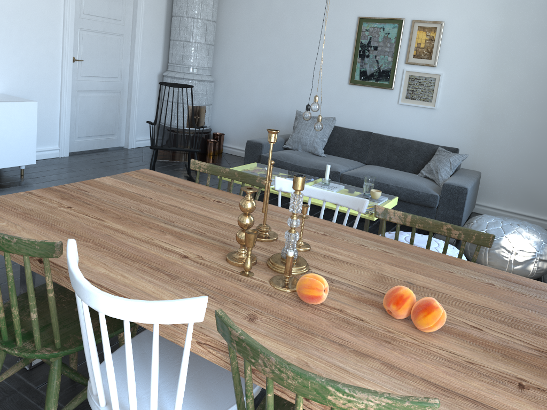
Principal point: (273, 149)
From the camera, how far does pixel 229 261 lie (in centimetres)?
150

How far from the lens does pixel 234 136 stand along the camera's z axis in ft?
22.2

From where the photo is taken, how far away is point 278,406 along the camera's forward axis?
1.28 m

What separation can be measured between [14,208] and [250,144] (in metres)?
3.59

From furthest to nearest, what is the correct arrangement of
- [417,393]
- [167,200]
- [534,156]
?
[534,156]
[167,200]
[417,393]

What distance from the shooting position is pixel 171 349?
1473 mm

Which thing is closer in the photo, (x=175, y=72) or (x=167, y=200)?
(x=167, y=200)

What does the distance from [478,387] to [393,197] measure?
11801 millimetres

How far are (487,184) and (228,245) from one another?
14.1ft

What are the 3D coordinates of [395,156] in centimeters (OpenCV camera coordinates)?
(134, 8, 518)

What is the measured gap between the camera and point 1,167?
431cm

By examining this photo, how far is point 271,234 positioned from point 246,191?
1.23ft

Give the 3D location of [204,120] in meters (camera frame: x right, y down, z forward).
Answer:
(-1.02, -0.43, 7.00)

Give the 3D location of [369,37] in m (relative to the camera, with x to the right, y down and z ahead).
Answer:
(1.16, -1.34, 5.64)

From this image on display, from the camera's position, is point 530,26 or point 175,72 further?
point 175,72

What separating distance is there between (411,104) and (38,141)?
4.23 metres

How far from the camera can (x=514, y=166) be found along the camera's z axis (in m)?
5.00

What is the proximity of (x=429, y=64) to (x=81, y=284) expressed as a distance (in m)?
4.93

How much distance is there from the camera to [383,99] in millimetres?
5634

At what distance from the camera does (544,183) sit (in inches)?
192

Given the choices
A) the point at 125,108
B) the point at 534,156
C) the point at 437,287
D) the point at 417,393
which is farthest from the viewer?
the point at 125,108

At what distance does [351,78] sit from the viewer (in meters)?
5.79

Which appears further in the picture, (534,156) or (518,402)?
(534,156)
